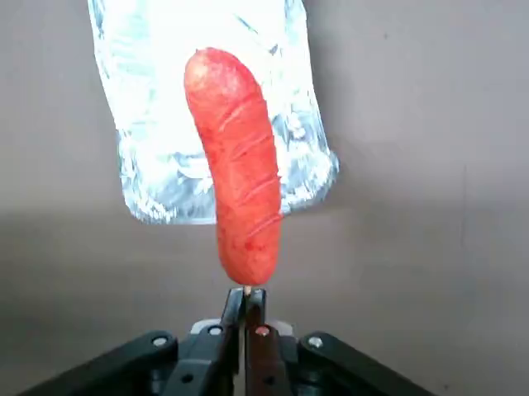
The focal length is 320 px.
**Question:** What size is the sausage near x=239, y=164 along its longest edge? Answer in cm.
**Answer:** About 8.9 centimeters

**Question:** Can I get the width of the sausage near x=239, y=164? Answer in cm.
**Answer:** About 2.4 centimeters

